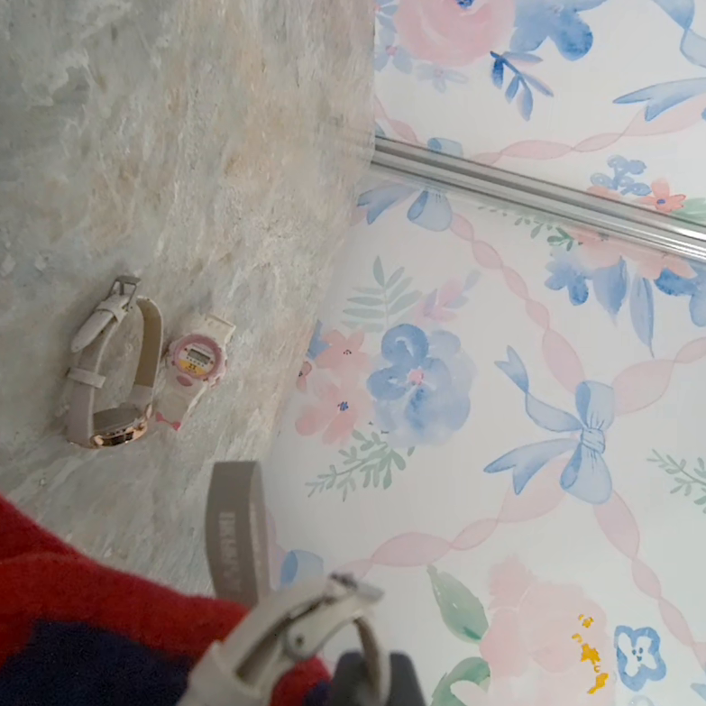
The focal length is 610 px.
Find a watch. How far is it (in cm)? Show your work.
Location: (109, 427)
Edges: (104, 447), (123, 276)
Apparent size = sqrt((123 - 104)^2 + (447 - 276)^2) = 172 px
Actual size ≈ 7.0 cm
Distance from the camera = focal length * actual size / apparent size = 610 * 7.0 / 172 = 24.8 cm
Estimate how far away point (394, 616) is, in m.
0.687
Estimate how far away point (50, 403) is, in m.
0.247
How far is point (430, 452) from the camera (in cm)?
73.4
